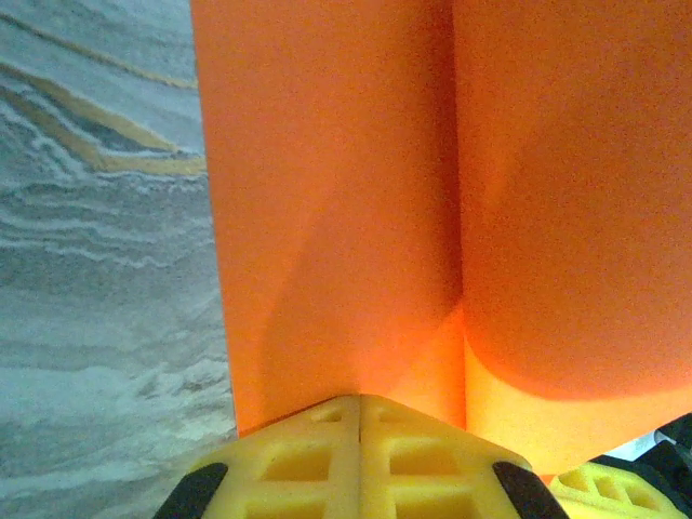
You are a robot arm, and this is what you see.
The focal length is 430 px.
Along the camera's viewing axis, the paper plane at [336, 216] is 2.9 inches out.
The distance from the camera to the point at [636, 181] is 2.6 inches.
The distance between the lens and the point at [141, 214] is 2.1 inches.
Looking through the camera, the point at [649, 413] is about 3.4 inches away.
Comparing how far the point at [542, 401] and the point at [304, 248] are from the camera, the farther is the point at [542, 401].
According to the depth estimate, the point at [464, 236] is 3.7 inches from the camera.
